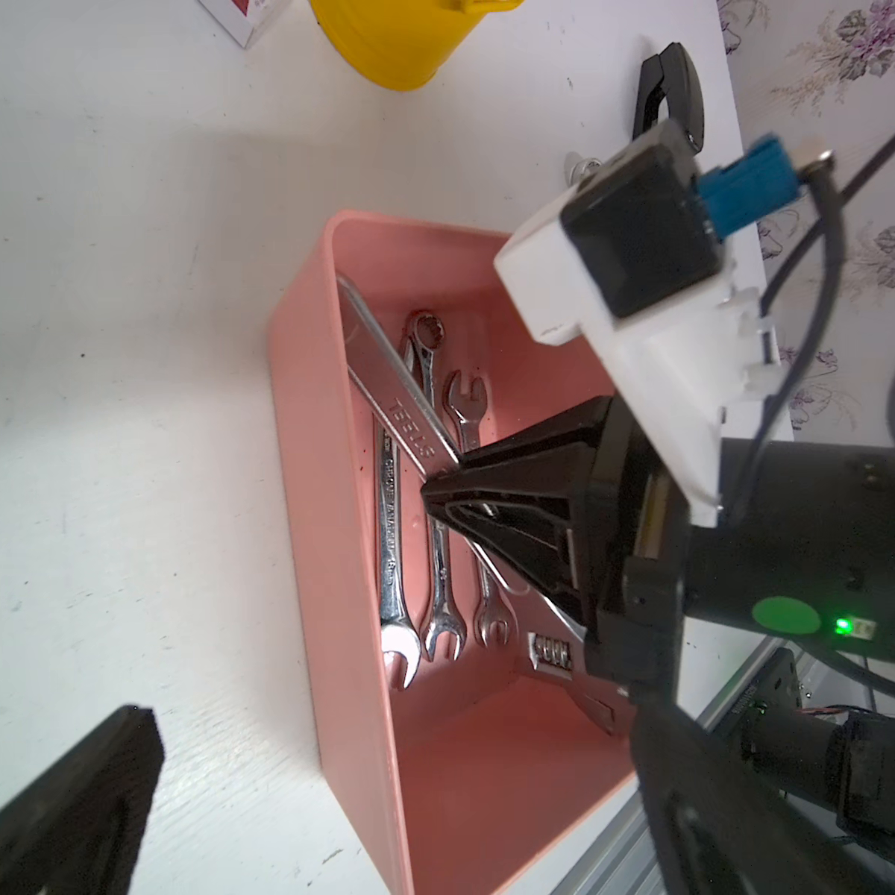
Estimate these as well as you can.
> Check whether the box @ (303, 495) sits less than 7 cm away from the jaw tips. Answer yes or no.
No.
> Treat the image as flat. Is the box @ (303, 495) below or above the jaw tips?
Above.
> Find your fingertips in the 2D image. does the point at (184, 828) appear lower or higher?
Lower.
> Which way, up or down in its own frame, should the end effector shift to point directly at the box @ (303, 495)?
Down.
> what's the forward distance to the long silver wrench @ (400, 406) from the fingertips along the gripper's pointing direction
Around 13.4 cm.
